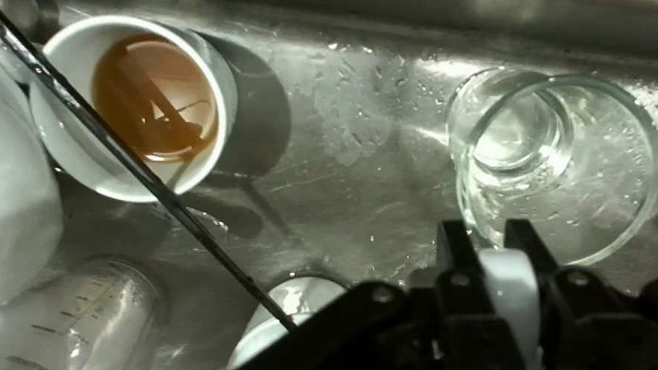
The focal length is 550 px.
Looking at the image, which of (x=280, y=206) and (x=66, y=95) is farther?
(x=280, y=206)

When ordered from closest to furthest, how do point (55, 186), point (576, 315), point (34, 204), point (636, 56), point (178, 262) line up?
point (576, 315) < point (34, 204) < point (55, 186) < point (636, 56) < point (178, 262)

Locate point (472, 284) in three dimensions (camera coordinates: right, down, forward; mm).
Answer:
(32, 22, 120)

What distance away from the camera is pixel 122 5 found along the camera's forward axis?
0.328 m

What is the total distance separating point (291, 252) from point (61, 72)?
0.166 meters

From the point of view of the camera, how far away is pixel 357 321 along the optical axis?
0.111 m

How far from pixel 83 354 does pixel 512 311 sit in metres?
0.200

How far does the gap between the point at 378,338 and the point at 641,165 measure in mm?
170

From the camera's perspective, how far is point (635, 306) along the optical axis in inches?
4.53

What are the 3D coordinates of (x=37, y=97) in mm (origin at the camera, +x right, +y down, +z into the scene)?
(-135, -40, 276)

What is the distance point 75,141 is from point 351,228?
0.164 metres

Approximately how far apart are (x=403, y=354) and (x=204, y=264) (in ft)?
0.894

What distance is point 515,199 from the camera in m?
0.302

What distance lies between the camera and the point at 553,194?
0.939ft

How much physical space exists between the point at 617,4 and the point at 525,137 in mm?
183

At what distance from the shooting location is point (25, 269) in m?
0.274

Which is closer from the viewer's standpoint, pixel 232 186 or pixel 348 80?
pixel 348 80

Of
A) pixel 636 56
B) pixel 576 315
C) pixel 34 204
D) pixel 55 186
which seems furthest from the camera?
pixel 636 56

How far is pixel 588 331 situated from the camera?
0.320ft

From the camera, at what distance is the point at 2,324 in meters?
0.254

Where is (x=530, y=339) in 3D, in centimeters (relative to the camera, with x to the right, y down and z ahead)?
(5.0, 3.9, 13.1)

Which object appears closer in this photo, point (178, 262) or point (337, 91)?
point (337, 91)

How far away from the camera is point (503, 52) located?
31.4cm
